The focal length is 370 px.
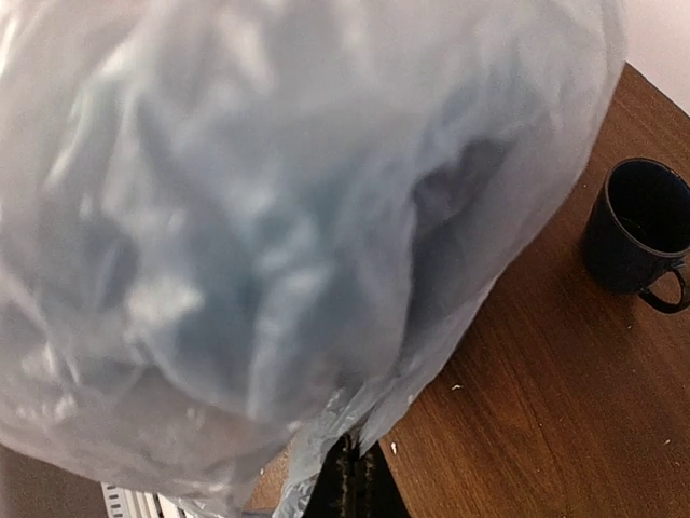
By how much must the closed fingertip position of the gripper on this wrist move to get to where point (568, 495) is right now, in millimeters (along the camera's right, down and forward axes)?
(165, 128, 111)

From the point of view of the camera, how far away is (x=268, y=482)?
0.266m

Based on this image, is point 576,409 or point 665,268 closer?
point 665,268

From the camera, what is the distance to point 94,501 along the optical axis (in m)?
0.282

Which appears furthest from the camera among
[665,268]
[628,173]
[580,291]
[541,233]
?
[541,233]

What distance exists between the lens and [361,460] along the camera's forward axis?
8.0 centimetres

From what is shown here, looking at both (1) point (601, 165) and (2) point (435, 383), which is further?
(1) point (601, 165)

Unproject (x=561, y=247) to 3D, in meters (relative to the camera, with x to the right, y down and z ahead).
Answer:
(0.192, -0.008, 0.295)

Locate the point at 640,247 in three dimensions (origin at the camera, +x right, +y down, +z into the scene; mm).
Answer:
(198, -6, 194)

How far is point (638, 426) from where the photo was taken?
0.208m

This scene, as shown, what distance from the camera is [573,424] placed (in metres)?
0.228

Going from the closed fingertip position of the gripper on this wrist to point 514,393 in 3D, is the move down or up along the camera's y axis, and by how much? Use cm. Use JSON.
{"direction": "down", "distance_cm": 5.2}

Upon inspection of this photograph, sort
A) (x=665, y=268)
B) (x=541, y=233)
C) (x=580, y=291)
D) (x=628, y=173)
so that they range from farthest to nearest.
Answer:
(x=541, y=233) > (x=580, y=291) > (x=628, y=173) > (x=665, y=268)

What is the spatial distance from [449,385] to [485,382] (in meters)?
0.030

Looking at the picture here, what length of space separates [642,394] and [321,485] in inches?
11.58

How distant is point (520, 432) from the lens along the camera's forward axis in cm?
23.8

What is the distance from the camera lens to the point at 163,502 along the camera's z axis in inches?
10.75

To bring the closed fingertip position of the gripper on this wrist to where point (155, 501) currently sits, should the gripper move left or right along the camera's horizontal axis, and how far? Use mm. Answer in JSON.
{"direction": "left", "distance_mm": 197}

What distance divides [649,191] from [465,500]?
29.0cm

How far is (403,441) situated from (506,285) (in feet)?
0.511

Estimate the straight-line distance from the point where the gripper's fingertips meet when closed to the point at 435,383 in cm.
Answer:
19.9

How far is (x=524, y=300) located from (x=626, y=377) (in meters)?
0.115

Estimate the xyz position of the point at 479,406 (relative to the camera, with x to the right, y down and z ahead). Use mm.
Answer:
(100, 116, 257)

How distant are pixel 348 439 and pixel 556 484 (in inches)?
9.40

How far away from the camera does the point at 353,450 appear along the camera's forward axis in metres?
0.082

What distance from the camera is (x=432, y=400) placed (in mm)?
269
